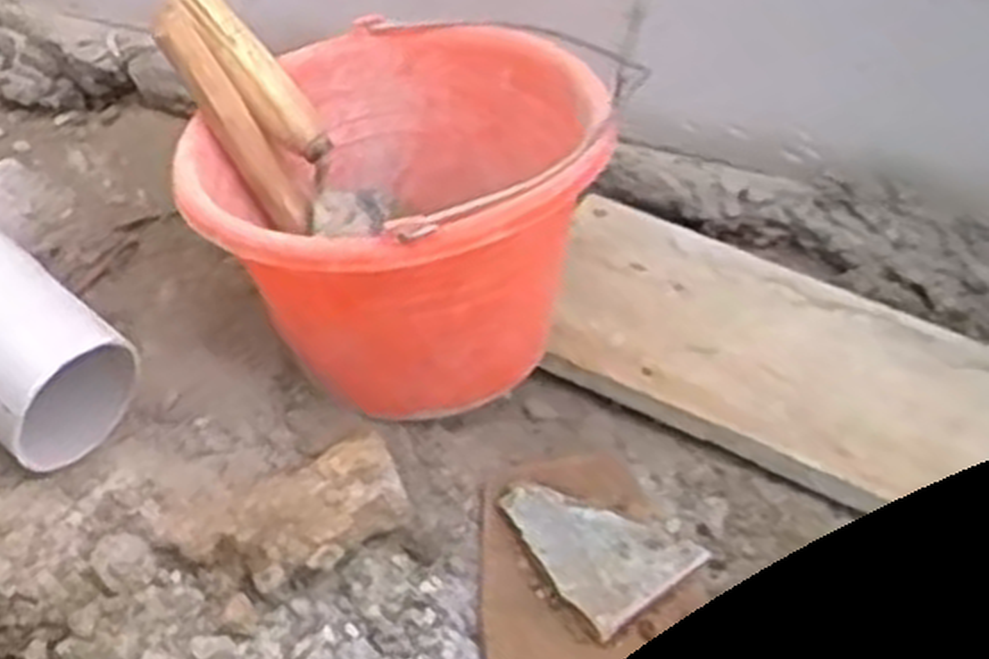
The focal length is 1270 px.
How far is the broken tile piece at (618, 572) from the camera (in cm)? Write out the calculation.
Endpoints: (512, 484), (623, 627)
Actual size ≈ 10.0 cm
Size in the image = √((623 - 512)² + (627 - 484)²) = 181 px
Distance from the camera = focal length · actual size / size in the image = 1270 · 10.0 / 181 = 70.2 cm
